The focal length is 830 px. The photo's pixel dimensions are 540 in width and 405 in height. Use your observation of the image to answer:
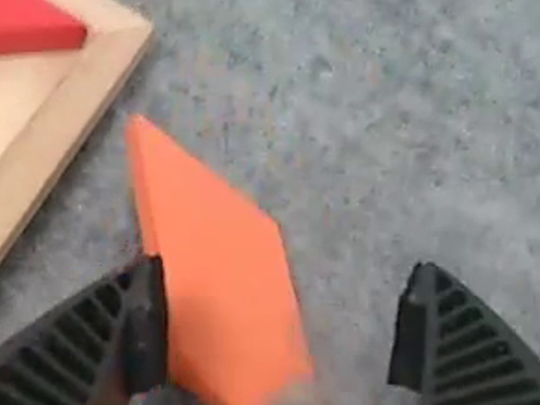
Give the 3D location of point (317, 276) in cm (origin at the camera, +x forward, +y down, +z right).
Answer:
(17.5, 1.5, 1.0)

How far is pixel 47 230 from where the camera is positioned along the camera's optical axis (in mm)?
159

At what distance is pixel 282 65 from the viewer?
0.629 feet

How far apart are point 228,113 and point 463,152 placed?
0.058 meters

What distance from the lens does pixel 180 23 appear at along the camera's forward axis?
0.613 feet

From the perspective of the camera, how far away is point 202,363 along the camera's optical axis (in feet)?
0.507

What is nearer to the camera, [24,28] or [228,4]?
[24,28]

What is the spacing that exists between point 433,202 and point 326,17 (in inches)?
2.05

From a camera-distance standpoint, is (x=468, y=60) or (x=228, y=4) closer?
(x=228, y=4)

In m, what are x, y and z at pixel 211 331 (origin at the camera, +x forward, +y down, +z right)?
(0.158, 0.024, -0.011)

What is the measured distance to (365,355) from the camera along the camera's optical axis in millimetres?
172

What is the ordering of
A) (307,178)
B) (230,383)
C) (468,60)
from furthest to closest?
(468,60) → (307,178) → (230,383)

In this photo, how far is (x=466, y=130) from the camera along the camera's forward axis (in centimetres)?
20.3

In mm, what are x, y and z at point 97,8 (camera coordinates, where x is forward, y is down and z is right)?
(179, -43, -38)

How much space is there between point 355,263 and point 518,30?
3.58 inches

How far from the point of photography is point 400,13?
213mm

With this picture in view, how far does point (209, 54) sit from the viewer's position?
0.611 ft

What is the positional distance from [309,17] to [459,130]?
0.045 m

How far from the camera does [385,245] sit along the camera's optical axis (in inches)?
7.20

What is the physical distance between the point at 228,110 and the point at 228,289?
42 mm

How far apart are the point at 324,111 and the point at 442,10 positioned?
53 millimetres

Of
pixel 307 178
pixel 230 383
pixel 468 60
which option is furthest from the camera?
pixel 468 60
